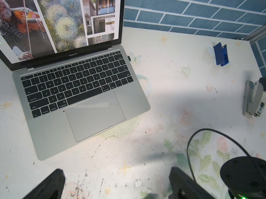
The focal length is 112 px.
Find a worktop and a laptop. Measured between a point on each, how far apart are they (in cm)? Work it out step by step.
Worktop: pixel (177, 89), depth ≈ 37.4 cm
Laptop: pixel (85, 119), depth ≈ 28.9 cm
Offset across the image ≈ 29.4 cm
Depth offset = 37.4 − 28.9 = 8.5 cm
Total distance = √(offset across the image² + depth offset²) = √(29.4² + 8.5²) = 30.6 cm
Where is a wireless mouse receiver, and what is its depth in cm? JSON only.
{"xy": [129, 58], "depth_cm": 35.6}
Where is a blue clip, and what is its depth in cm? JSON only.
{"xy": [221, 54], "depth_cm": 43.3}
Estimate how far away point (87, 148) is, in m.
0.279
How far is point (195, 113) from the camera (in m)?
0.369
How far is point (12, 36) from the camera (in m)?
0.231
